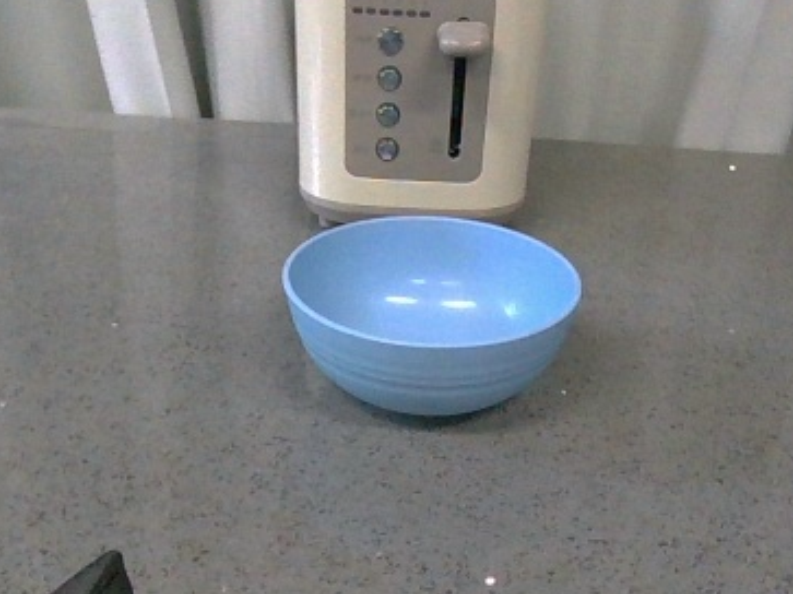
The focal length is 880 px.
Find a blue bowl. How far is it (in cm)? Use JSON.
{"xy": [433, 315], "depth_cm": 46.0}
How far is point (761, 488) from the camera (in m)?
0.36
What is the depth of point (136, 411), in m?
0.39
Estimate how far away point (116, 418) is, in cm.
38.5
